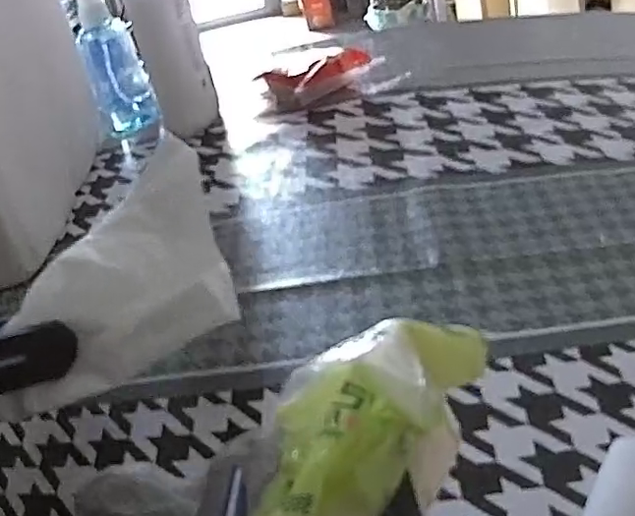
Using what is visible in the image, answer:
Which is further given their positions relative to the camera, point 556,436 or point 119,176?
point 119,176

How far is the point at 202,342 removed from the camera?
22.7 centimetres

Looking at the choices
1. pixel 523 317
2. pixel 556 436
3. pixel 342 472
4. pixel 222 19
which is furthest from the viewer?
pixel 222 19

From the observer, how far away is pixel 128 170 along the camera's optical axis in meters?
0.373

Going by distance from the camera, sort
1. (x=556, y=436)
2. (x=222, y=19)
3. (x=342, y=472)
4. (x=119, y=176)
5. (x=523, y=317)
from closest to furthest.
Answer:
(x=342, y=472) → (x=556, y=436) → (x=523, y=317) → (x=119, y=176) → (x=222, y=19)

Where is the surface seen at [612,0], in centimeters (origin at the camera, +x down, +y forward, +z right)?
(-42.8, 82.7, 47.1)

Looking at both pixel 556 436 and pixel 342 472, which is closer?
pixel 342 472

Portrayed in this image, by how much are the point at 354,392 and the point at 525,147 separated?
0.797 feet

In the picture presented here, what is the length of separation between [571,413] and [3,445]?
0.203m

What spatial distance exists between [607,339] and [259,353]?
124mm

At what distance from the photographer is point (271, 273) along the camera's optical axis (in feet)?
0.829

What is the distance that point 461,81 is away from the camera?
1.267 feet

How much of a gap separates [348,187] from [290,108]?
4.80 inches

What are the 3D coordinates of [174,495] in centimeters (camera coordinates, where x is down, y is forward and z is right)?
(6.6, 15.6, -4.0)

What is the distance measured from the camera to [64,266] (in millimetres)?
181

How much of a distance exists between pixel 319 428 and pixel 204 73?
33.4 centimetres

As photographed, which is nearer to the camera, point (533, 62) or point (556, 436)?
point (556, 436)

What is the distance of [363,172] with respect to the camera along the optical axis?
0.307 metres

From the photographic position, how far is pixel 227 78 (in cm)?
47.6

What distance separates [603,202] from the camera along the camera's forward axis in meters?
0.251

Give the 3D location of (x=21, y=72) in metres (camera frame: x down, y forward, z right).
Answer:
(-0.108, 0.298, -0.163)

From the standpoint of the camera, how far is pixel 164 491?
0.157 meters

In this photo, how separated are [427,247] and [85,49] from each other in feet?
0.955
